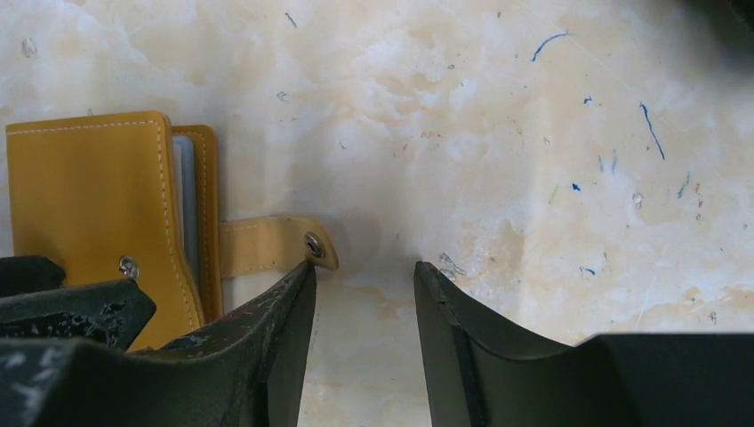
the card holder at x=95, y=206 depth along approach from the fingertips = 1.0 cm.
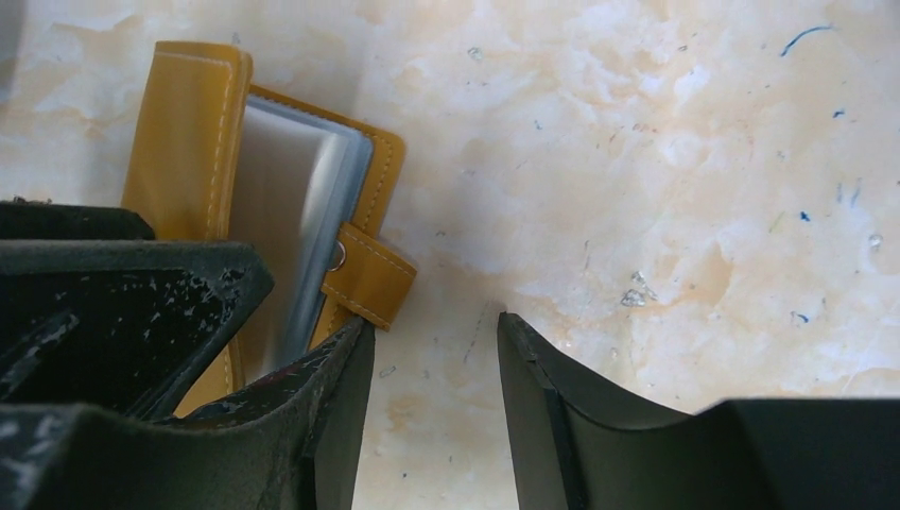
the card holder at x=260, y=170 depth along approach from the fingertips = 2.7 cm.
